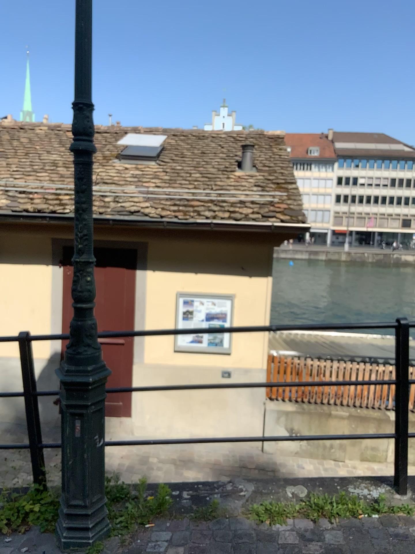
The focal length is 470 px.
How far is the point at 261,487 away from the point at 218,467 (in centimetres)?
32

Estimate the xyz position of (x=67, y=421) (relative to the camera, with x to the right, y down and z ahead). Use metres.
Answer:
(-0.66, 0.68, 2.17)

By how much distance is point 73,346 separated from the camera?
2148 mm

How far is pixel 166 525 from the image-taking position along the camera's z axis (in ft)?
7.80

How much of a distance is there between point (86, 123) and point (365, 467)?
2415 millimetres

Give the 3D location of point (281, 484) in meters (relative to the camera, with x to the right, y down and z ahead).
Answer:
(0.41, 1.18, 2.65)

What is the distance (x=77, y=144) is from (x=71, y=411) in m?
1.19

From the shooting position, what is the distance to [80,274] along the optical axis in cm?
211

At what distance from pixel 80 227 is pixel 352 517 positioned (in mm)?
1972

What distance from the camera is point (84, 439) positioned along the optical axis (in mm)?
2199

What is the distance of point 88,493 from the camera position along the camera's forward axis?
2242 millimetres

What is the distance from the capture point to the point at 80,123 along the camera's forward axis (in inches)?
79.8

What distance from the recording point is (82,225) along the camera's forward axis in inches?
82.4

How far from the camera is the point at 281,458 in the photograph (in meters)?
2.89

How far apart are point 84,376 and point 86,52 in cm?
139

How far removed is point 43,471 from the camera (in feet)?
8.68

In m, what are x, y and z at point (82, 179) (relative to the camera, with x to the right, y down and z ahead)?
(-0.54, -0.41, 2.02)
